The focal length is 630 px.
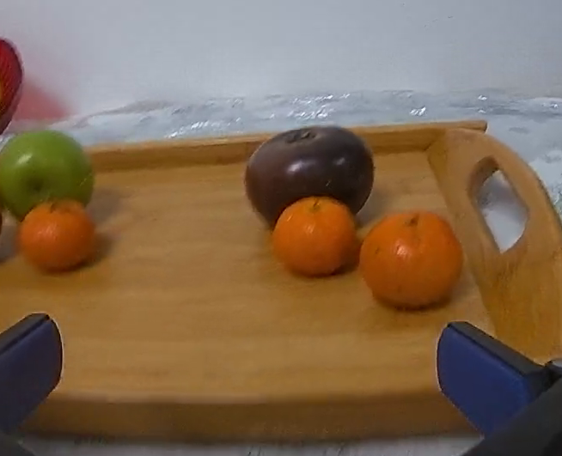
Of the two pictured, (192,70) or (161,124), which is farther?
(192,70)

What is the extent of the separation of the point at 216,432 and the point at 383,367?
6.7 cm

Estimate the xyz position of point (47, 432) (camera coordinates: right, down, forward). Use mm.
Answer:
(-84, 77, 216)

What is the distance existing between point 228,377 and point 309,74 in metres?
0.542

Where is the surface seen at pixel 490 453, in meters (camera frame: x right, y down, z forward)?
(0.025, 0.027, 0.070)

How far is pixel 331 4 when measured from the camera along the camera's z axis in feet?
2.256

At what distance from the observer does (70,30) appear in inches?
27.79

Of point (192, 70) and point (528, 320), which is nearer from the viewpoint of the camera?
point (528, 320)

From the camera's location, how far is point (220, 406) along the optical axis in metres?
0.200

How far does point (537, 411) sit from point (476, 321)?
0.177 metres

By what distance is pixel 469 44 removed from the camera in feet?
2.302

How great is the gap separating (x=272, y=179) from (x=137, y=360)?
0.379 feet

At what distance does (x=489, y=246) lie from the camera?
28.6 cm

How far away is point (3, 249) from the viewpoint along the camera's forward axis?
0.343 m

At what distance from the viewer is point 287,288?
28.7 cm

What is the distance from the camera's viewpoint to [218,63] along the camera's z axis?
720 mm

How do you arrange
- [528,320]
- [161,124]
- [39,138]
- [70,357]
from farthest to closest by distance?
[161,124] → [39,138] → [70,357] → [528,320]

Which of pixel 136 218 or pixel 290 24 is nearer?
pixel 136 218

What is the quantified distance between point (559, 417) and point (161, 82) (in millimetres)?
706

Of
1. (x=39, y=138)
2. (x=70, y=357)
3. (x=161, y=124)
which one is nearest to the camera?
(x=70, y=357)

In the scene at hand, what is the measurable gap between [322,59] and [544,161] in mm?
360

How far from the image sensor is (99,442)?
21.6cm

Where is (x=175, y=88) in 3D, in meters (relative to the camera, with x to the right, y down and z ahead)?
(-0.124, -0.163, 0.734)
